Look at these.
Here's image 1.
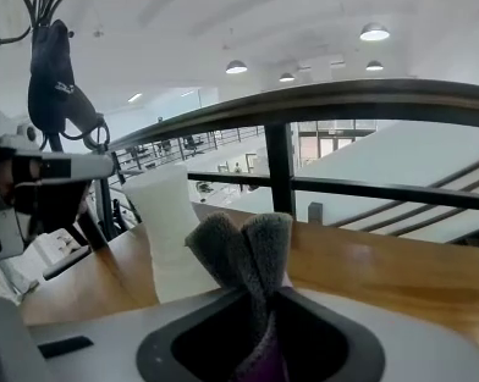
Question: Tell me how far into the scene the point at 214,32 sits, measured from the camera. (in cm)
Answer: 379.4cm.

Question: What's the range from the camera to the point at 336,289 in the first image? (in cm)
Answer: 22.3cm.

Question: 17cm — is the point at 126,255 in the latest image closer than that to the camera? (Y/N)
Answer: N.

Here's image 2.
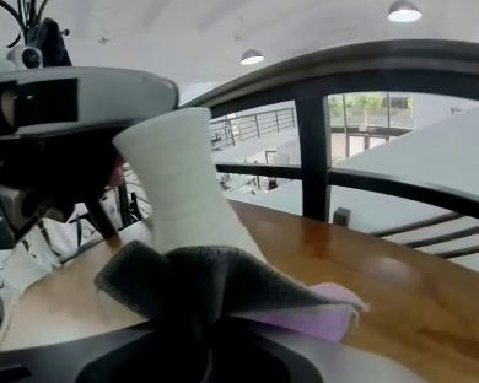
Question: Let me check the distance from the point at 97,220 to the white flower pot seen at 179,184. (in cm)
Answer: 47.3cm.

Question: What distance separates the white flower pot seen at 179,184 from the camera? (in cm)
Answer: 9.8cm.

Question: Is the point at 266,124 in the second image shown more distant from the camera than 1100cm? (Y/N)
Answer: N.

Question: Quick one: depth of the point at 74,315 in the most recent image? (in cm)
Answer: 17.9cm.

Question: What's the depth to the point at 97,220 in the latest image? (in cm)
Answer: 40.8cm.

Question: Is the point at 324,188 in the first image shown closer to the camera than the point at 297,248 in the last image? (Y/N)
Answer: N.

